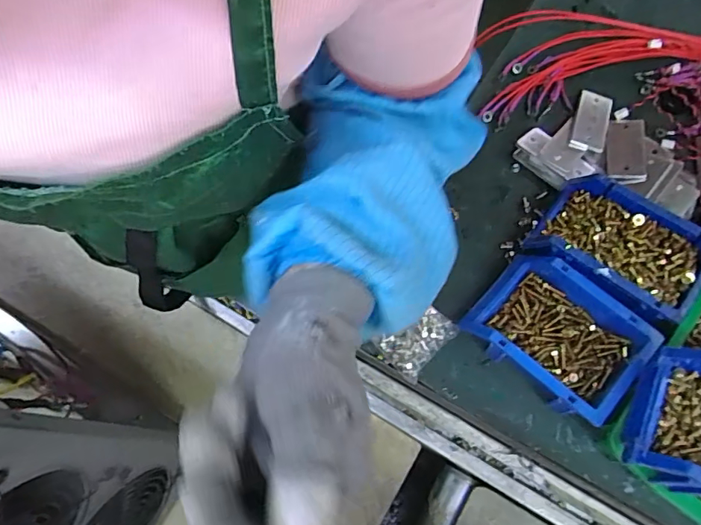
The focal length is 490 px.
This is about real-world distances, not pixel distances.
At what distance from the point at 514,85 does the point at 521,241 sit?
218 mm

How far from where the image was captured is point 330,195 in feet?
0.895

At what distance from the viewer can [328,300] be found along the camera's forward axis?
242 mm

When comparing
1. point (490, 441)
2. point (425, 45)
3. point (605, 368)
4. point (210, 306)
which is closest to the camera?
point (425, 45)

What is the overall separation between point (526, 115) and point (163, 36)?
20.74 inches

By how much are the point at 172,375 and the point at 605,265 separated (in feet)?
1.570

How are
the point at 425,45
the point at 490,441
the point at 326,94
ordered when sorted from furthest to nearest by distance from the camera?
the point at 490,441 > the point at 326,94 > the point at 425,45

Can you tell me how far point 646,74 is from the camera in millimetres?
616

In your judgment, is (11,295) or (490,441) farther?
(11,295)

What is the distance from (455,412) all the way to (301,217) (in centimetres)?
34.1

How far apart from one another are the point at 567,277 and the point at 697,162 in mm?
262

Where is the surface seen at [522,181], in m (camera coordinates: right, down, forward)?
(0.209, -0.098, 0.588)

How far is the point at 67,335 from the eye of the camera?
23.46 inches

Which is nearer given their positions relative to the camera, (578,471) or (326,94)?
(326,94)

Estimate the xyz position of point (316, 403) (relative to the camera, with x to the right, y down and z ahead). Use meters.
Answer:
(-0.013, 0.057, 0.199)

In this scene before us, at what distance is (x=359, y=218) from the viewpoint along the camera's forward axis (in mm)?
266

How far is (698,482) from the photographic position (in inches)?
13.04

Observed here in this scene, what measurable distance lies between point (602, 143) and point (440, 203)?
0.389m

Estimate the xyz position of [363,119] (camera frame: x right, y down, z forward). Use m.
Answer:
(0.008, -0.084, 0.289)

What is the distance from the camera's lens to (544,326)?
481mm

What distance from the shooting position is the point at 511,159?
593 mm

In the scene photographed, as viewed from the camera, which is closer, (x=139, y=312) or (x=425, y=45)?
(x=425, y=45)

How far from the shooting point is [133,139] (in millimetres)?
212
